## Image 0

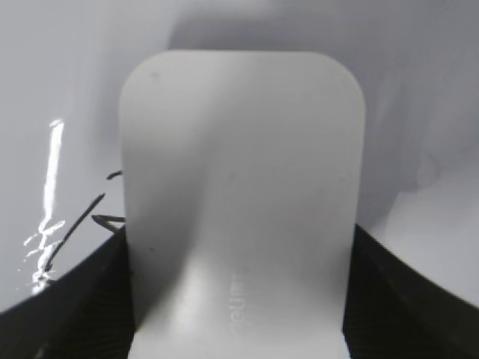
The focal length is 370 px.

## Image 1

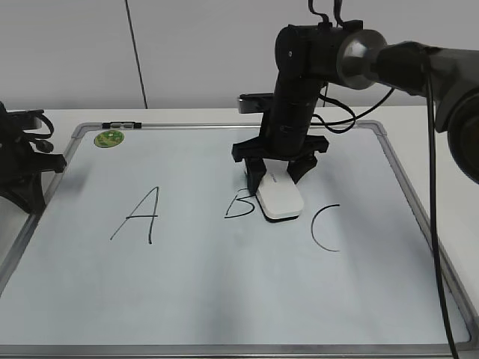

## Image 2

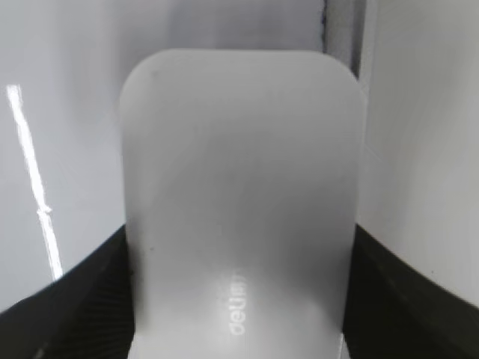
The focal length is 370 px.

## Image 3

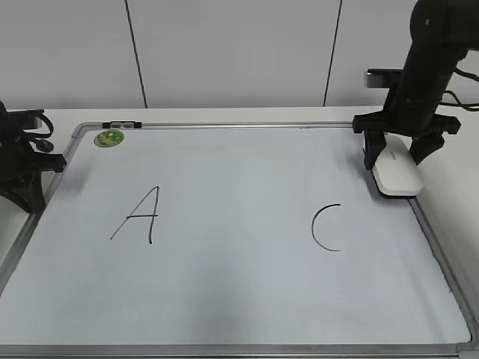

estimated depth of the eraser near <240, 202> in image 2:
10 cm
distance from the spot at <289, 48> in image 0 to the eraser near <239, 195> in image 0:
5 cm
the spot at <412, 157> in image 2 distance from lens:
16 cm
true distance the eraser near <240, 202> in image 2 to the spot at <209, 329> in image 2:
4 cm
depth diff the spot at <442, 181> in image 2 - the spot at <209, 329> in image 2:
5 cm
